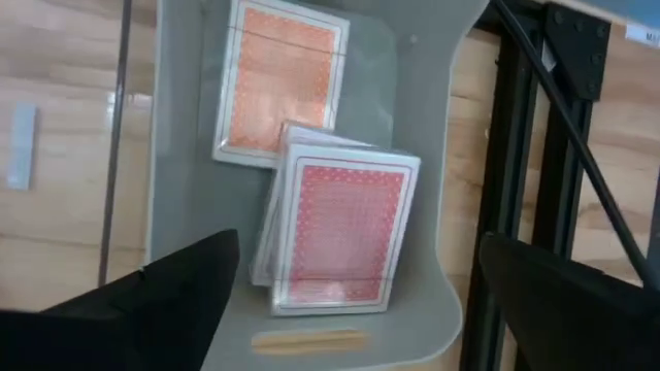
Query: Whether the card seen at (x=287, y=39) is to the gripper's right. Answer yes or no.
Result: No.
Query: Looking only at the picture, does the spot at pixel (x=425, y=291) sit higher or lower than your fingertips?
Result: Lower.
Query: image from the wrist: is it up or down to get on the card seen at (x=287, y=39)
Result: up
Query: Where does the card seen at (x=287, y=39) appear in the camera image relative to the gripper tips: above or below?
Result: Above.
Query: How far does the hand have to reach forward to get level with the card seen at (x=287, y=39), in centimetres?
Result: 10.5
